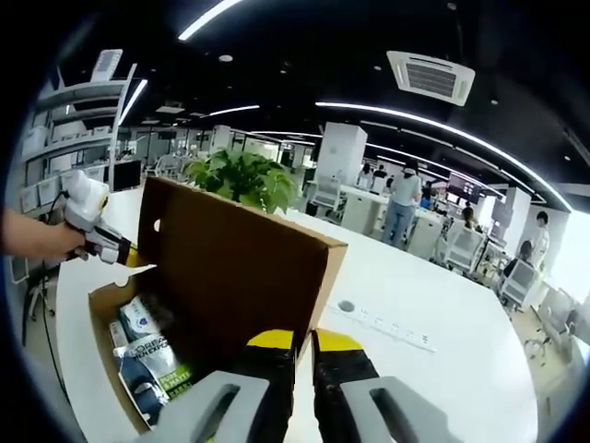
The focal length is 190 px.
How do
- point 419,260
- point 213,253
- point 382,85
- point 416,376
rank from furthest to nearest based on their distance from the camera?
point 382,85 → point 419,260 → point 416,376 → point 213,253

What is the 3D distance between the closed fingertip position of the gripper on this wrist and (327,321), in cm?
27.8

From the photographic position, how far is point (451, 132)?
10.263 feet

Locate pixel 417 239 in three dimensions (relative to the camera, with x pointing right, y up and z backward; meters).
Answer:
(1.786, -0.037, -2.711)

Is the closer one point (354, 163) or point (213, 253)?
point (213, 253)

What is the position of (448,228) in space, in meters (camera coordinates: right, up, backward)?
(2.247, 0.136, -2.424)

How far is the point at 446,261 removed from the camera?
2.13 meters

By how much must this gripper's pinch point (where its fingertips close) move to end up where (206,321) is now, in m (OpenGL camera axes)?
(-0.133, -0.049, -0.076)

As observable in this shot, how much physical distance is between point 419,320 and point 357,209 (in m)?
2.83

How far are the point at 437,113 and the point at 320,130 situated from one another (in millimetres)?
3494

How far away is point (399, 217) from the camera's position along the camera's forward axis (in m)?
2.50

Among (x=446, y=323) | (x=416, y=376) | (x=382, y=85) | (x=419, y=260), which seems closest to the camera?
(x=416, y=376)

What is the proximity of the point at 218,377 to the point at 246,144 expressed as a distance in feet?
21.59

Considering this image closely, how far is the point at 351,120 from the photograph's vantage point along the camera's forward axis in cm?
466.8

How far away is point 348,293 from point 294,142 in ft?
19.17

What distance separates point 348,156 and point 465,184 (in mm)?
3196

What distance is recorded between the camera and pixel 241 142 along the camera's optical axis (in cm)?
566.9

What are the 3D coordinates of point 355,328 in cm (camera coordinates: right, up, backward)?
(10.8, -19.1, -36.8)

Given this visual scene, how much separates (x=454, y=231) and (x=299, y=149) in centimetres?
480.6

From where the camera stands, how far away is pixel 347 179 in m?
4.96

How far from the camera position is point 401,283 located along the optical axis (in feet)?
1.88

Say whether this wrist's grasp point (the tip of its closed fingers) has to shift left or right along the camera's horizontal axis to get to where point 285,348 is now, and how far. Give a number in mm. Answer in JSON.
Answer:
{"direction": "left", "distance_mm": 20}

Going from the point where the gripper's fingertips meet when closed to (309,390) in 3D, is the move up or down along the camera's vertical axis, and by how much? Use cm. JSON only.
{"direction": "down", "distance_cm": 17.2}

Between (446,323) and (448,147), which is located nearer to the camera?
(446,323)

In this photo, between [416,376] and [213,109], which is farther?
[213,109]

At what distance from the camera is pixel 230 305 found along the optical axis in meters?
0.17

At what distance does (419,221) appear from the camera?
2632mm
